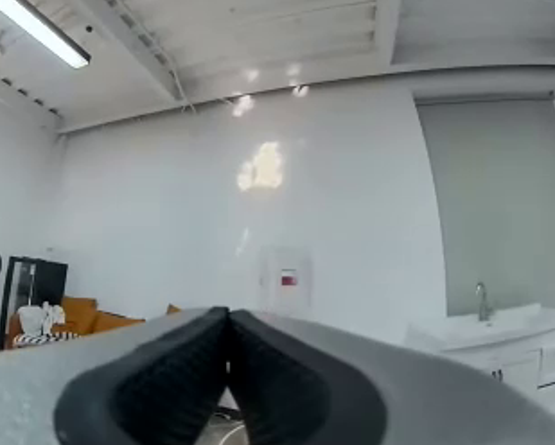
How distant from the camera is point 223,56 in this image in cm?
207.3

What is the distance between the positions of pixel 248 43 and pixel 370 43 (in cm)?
104.8

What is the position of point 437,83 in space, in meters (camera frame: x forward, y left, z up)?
(2.124, -1.470, 1.160)

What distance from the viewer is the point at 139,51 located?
5.751 ft

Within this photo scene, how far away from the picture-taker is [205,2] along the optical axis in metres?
1.504

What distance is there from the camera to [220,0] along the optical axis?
1.506 m

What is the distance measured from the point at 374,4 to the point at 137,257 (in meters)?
2.901

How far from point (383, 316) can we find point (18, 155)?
4089mm

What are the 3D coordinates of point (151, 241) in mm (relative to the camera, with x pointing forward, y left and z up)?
(2326, 1135, -199)

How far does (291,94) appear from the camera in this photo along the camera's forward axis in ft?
7.722

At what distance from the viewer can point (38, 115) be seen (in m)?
2.422

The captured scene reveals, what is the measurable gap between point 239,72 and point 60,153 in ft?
8.742

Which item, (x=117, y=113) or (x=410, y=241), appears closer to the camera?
(x=410, y=241)

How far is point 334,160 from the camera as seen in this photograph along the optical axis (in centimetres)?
217.3

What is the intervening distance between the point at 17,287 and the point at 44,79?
7.613ft

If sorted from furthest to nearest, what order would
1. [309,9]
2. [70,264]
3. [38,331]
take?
[70,264]
[38,331]
[309,9]

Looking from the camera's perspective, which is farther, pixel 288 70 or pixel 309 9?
pixel 288 70

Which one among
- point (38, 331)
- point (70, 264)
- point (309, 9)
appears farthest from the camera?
point (70, 264)

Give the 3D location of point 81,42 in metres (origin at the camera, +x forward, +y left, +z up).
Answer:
(1.624, 1.651, 1.536)

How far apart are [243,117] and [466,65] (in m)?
2.061

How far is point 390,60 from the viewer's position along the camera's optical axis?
6.427ft

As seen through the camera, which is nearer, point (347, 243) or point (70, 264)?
point (347, 243)

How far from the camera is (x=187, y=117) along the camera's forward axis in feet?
8.264
